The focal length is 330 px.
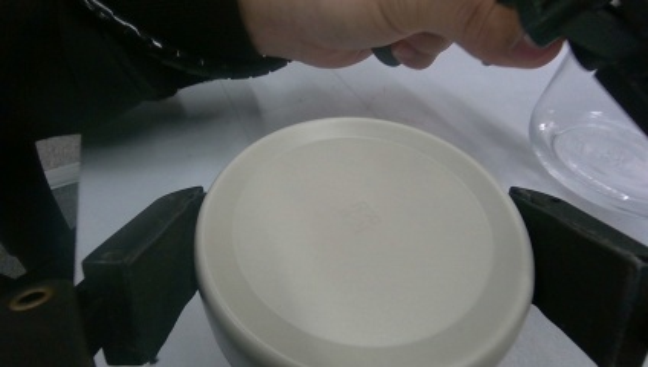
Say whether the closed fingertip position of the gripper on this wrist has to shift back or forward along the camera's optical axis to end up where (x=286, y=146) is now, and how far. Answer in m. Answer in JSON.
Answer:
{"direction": "back", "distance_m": 0.021}

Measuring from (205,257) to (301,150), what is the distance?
37 mm

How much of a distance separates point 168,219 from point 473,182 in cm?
7.3

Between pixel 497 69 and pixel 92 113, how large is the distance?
31.3 centimetres

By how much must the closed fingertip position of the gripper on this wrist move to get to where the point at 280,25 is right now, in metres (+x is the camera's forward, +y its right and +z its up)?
(0.054, -0.030, 0.086)

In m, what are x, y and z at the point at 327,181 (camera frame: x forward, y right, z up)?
(0.084, 0.001, 0.000)

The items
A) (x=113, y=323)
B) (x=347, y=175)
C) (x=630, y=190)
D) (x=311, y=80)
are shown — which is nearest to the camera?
(x=113, y=323)

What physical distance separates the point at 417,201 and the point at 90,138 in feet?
0.782

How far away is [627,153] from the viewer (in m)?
0.215

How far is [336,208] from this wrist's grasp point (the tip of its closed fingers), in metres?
0.034

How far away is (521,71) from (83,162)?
0.347 metres

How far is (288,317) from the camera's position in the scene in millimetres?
63

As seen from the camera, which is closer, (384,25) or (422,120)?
(384,25)

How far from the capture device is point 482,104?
25.4 centimetres

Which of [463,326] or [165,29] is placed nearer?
[463,326]

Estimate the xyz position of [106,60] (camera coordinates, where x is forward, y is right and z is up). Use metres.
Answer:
(0.180, -0.119, 0.067)

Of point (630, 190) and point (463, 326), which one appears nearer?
point (463, 326)

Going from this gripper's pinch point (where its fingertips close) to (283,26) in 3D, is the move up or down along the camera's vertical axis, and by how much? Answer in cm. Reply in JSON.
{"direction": "up", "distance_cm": 8.5}

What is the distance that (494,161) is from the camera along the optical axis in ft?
0.698

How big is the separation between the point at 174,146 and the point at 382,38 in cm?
15.1

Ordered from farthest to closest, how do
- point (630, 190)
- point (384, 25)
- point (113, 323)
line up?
point (630, 190)
point (384, 25)
point (113, 323)

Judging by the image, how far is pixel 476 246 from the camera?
73 millimetres

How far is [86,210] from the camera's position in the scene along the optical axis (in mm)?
188

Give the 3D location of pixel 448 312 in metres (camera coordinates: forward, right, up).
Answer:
(0.064, 0.024, -0.025)

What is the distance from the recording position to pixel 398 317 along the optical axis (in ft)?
0.208

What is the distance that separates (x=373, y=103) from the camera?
0.255 meters

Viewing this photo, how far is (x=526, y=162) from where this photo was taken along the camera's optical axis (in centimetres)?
21.2
